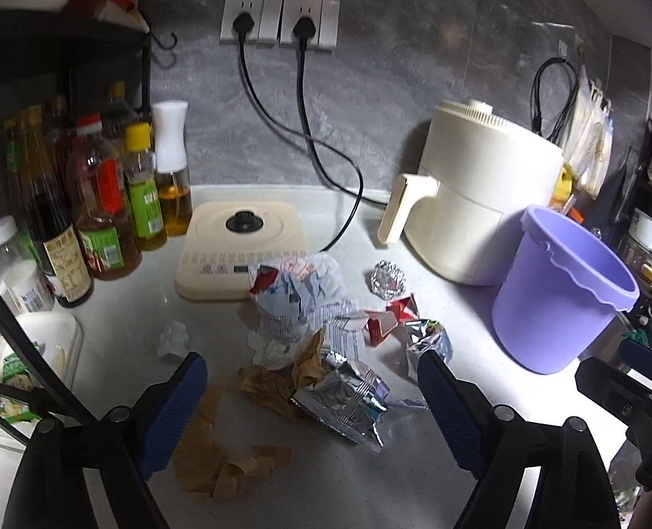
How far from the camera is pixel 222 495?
142 mm

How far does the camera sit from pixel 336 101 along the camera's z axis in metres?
0.43

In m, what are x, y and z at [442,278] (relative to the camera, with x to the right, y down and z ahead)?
(0.186, 0.020, 0.441)

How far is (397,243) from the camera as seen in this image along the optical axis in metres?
0.50

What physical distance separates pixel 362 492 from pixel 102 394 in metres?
0.25

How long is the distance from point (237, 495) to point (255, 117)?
0.49 metres

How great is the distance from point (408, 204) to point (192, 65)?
397 mm

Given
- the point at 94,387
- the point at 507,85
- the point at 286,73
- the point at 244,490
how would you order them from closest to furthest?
the point at 244,490 < the point at 94,387 < the point at 286,73 < the point at 507,85

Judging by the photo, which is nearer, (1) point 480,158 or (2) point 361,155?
(1) point 480,158

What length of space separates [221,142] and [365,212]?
29.8cm

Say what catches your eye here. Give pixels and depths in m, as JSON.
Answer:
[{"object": "white tissue", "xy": [173, 338], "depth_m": 0.250}, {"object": "cream square appliance", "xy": [241, 246], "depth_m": 0.377}, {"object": "crumpled white printed wrapper", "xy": [301, 288], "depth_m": 0.261}, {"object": "white air fryer", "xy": [477, 199], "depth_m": 0.347}, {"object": "silver snack bag", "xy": [343, 398], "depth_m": 0.194}, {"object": "foil ball", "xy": [388, 281], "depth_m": 0.367}]

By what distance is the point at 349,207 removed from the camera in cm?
54.5

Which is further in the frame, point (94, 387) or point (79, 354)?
point (79, 354)

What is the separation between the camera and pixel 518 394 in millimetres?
269

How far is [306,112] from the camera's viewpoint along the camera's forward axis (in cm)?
43.4

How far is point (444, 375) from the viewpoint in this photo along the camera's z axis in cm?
9.1

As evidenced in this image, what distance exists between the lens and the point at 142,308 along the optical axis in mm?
295

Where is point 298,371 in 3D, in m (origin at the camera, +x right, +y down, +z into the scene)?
(-0.021, 0.084, 0.220)
